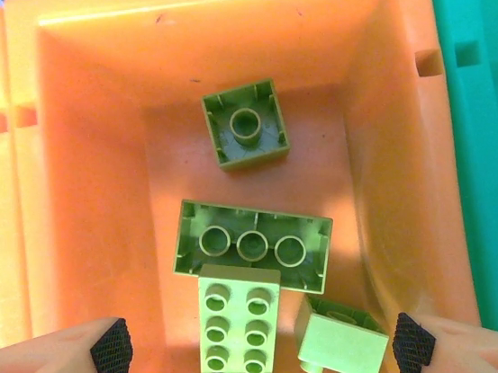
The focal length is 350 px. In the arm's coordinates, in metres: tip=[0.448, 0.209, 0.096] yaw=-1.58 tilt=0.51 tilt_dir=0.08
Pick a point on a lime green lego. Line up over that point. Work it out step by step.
Lime green lego: pixel (239, 297)
Spot straight below the gripper: (266, 300)
Gap right in the image: about -0.010 m
Gap up in the image: about 0.001 m
Image right, in the arm's axes = (cos(yaw), sin(yaw)) = (cos(-1.58), sin(-1.58)) = (-0.009, -1.000)
Image up, in the arm's axes = (-sin(yaw), cos(yaw)) = (1.000, -0.009)
Move = gap right * image right + gap up * image up = -0.010 * (-0.009, -1.000) + 0.001 * (1.000, -0.009) = (0.001, 0.010) m
Target = tip + move = (0.448, 0.209) + (0.001, 0.010) = (0.449, 0.219) m
Distance to move = sqrt(0.001^2 + 0.010^2) = 0.010 m
Lined up to begin with (within 0.02 m)? 0.010 < 0.02, so yes
